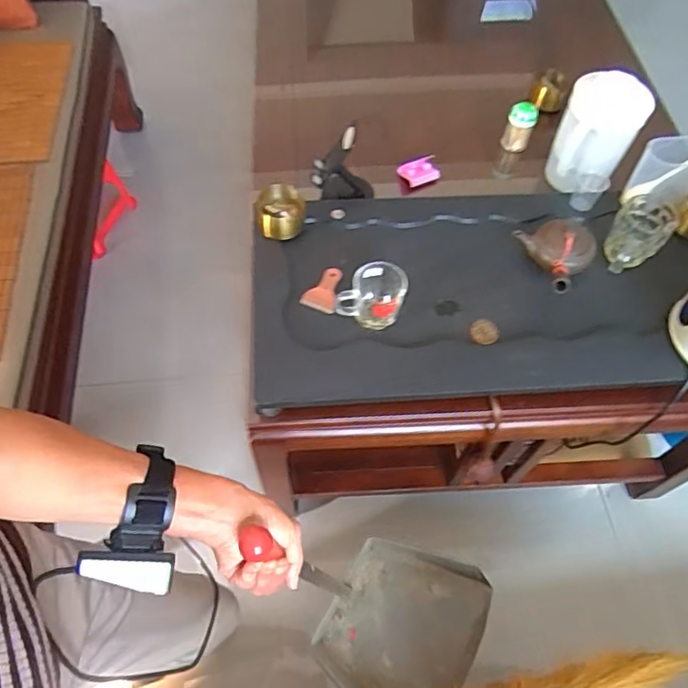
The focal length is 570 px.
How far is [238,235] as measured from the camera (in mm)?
1696

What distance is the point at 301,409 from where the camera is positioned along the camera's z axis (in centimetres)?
77.1

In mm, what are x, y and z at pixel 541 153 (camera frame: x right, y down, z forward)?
(402, -389, 1161)

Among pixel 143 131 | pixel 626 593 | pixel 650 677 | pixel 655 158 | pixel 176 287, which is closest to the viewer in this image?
pixel 650 677

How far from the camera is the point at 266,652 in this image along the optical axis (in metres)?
1.331

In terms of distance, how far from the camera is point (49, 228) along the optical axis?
1.159 metres

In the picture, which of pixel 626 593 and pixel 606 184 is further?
pixel 626 593

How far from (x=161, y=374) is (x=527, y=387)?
0.921 metres

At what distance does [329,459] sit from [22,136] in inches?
36.19

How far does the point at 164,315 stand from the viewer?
151.6 cm

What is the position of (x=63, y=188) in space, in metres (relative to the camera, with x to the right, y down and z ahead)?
(-0.595, -0.330, 1.207)

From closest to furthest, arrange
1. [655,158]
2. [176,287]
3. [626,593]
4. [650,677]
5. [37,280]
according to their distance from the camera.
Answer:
[650,677] < [655,158] < [37,280] < [626,593] < [176,287]

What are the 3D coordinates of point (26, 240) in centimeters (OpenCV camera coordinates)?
(-60.0, -19.6, 107.6)

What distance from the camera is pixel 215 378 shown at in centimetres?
137.6

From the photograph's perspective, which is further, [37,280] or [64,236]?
[64,236]

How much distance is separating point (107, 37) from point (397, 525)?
1.435 metres

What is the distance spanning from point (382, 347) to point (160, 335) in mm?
838

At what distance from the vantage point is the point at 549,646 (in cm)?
121.5

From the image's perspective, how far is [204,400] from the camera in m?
1.348

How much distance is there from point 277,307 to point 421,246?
249 mm

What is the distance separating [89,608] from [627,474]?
1.032 m

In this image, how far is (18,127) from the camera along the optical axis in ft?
3.954

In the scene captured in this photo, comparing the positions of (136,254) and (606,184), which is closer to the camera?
(606,184)
